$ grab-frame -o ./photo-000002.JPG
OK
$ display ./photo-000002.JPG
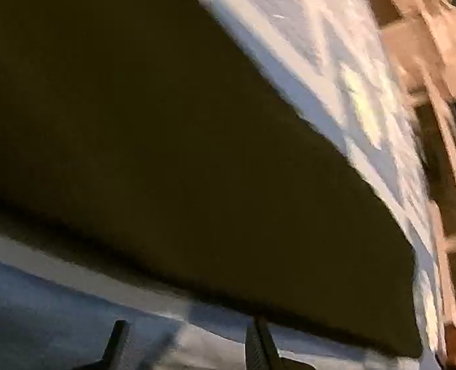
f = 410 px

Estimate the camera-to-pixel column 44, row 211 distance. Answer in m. 0.124 m
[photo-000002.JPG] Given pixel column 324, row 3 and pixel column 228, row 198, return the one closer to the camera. Pixel column 228, row 198
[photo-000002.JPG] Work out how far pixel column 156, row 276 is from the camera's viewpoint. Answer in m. 0.158 m
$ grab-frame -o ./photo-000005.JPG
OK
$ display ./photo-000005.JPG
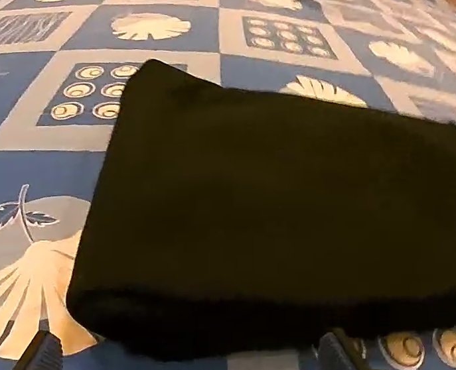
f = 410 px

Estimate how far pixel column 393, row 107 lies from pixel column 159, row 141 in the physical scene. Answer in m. 0.347 m
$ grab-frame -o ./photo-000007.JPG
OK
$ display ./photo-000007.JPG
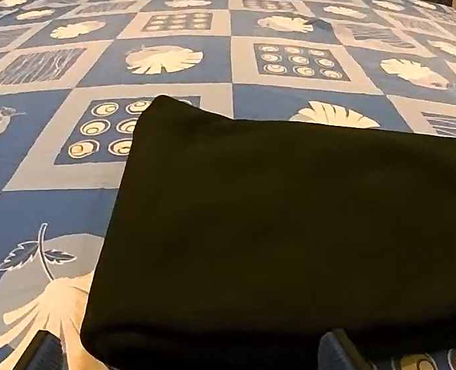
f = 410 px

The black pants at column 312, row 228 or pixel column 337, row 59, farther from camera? Pixel column 337, row 59
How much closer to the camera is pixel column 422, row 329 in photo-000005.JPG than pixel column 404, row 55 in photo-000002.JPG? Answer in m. 1.973 m
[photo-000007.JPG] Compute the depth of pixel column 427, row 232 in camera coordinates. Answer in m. 0.252 m
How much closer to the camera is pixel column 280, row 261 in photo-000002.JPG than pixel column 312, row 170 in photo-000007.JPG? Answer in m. 0.063 m
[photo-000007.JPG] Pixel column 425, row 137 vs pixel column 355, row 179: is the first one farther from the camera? Yes
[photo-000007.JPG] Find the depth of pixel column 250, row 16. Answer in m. 0.905 m
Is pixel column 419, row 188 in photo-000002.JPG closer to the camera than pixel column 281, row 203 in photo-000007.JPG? No
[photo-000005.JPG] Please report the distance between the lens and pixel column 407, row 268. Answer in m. 0.221 m
